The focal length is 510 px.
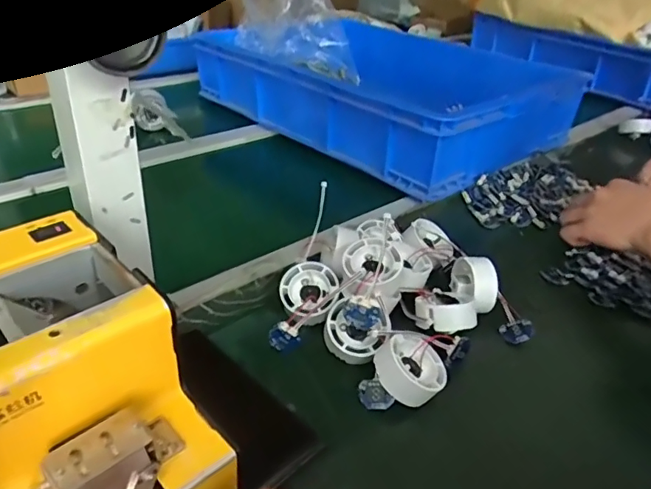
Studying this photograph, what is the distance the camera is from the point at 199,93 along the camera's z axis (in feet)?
3.296

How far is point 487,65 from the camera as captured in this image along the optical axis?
3.023 feet

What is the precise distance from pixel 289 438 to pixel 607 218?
40.3 cm

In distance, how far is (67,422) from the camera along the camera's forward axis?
0.253 meters

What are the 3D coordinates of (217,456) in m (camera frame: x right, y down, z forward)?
(-0.058, 0.112, 0.271)

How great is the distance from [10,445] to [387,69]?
0.955 metres

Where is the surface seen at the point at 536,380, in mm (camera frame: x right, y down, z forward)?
(188, 121, 453)

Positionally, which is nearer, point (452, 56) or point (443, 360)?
point (443, 360)

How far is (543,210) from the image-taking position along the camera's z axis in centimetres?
67.8

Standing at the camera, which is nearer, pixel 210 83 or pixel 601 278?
pixel 601 278

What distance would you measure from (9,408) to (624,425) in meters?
0.453

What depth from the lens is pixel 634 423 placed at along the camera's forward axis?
0.435m

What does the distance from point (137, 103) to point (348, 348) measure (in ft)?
2.044

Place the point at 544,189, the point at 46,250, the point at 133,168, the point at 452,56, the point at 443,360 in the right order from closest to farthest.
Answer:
1. the point at 46,250
2. the point at 133,168
3. the point at 443,360
4. the point at 544,189
5. the point at 452,56

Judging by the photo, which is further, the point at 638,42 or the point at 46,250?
the point at 638,42

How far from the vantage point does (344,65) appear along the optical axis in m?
1.009

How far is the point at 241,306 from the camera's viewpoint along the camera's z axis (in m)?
0.477

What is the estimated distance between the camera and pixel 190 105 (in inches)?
41.10

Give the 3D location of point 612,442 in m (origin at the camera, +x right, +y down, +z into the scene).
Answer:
(0.237, 0.163, 0.421)

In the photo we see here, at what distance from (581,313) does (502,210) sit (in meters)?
0.183

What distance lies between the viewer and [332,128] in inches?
29.83

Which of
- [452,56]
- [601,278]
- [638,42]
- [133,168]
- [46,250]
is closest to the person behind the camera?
[46,250]

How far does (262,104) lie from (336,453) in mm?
662
